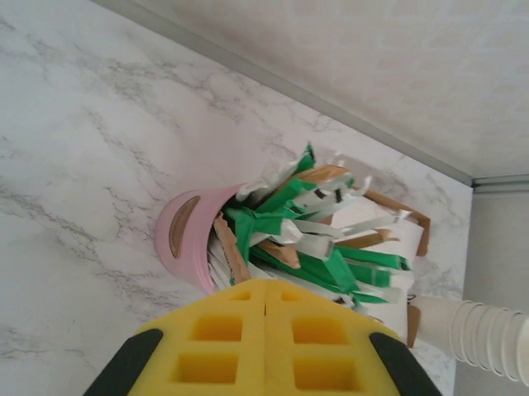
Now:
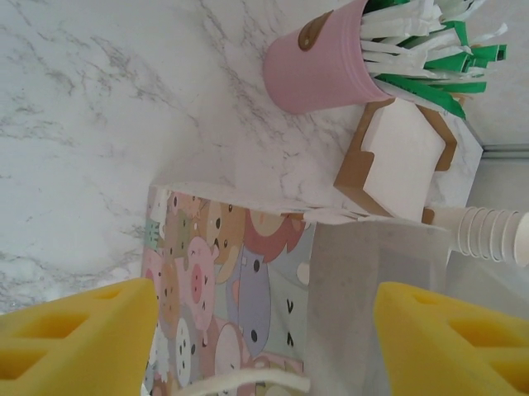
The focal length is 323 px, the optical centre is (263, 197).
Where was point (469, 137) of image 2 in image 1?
[451, 183]
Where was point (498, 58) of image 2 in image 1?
[403, 265]
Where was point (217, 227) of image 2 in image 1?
out of view
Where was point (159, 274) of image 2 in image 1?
out of view
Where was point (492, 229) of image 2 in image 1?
[488, 344]
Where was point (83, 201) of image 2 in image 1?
out of view
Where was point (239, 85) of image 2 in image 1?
[127, 282]
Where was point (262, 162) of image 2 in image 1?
hidden
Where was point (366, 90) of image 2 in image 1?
hidden
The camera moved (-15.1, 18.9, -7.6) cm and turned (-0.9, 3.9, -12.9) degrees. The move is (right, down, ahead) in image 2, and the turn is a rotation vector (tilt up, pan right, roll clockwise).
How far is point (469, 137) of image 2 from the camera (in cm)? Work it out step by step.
Match in image 1: (451, 183)
Lens distortion: small
Without the rotation = (451, 183) rotated by (0.9, -3.9, 12.9) degrees = (422, 217)
Shift in y = 217 - 137 = 80 px
Pixels from centre = 217 - 197 = 20 px
Depth = (focal length * move down - pixels from centre * move ahead) / shift = (323 * 18.9 - 20 * (-7.6)) / 80 = (6104.7 - (-152)) / 80 = 6256.7 / 80 = 78.2 cm
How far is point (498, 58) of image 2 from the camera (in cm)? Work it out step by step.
Match in image 1: (403, 265)
Lens distortion: small
Without the rotation = (403, 265) rotated by (0.9, -3.9, 12.9) degrees = (360, 284)
Shift in y = 284 - 58 = 226 px
Pixels from centre = 284 - 197 = 87 px
Depth = (focal length * move down - pixels from centre * move ahead) / shift = (323 * 18.9 - 87 * (-7.6)) / 226 = (6104.7 - (-661.2)) / 226 = 6765.9 / 226 = 29.9 cm
